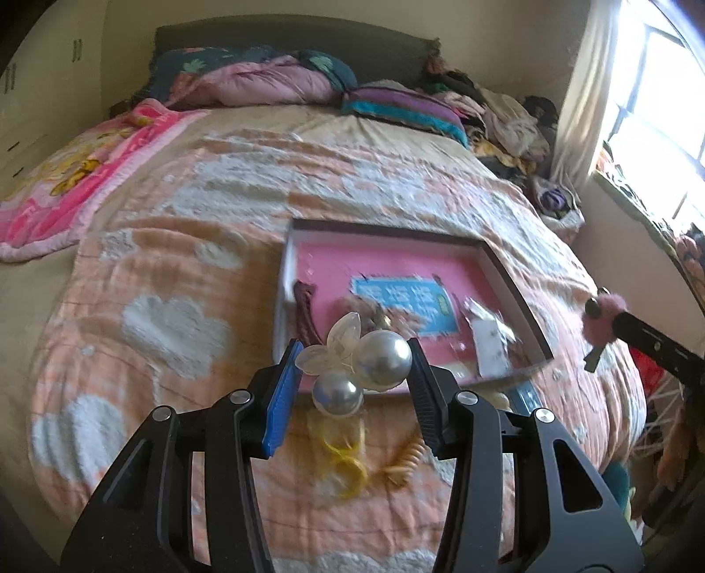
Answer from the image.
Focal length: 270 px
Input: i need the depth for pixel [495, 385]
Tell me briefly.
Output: Roughly 0.228 m from the viewpoint.
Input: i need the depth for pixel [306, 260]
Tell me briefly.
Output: Roughly 0.337 m from the viewpoint.
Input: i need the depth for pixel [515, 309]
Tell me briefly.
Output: Roughly 0.321 m from the viewpoint.
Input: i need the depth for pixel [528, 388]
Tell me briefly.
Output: Roughly 0.244 m from the viewpoint.
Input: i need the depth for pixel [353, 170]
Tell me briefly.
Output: Roughly 0.565 m from the viewpoint.
